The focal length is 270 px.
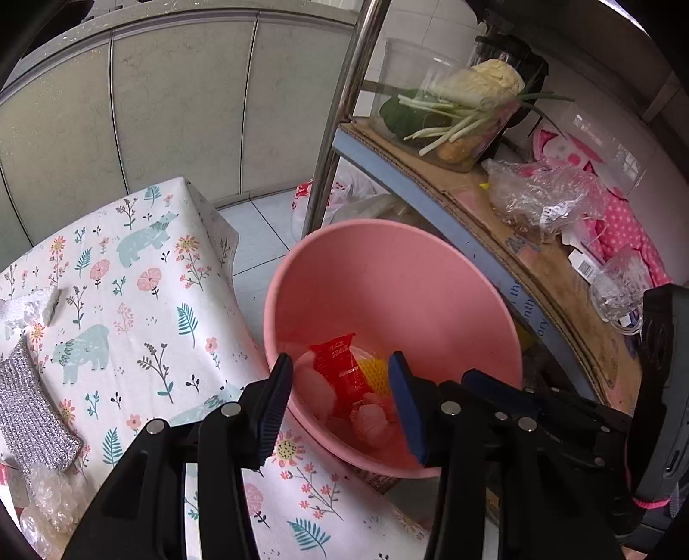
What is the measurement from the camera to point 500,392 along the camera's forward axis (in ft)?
0.459

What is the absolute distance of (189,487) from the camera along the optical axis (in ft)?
0.335

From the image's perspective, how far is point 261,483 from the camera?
0.378 feet

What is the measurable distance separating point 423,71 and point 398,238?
0.788ft

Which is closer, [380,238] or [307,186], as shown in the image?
[380,238]

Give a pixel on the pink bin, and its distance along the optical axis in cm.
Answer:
[388,276], 30.3 cm

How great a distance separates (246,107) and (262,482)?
0.880 m

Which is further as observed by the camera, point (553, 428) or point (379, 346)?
point (379, 346)

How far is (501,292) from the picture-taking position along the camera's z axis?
0.280 metres

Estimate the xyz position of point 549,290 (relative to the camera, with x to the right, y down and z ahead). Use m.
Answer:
(0.225, -0.002, 0.226)

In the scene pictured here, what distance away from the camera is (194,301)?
0.164 meters

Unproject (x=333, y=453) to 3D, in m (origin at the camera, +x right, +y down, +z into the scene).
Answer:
(-0.005, 0.089, 0.128)

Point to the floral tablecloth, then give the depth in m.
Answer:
(129, 302), 0.154 m

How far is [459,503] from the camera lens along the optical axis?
0.040 meters

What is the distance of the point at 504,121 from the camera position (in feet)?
0.915

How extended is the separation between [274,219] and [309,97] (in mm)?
474

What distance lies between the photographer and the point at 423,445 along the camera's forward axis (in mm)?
67

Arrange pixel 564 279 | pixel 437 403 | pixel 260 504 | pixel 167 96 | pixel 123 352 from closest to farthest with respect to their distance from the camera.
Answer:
pixel 437 403, pixel 260 504, pixel 123 352, pixel 564 279, pixel 167 96

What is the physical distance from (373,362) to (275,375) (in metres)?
0.304
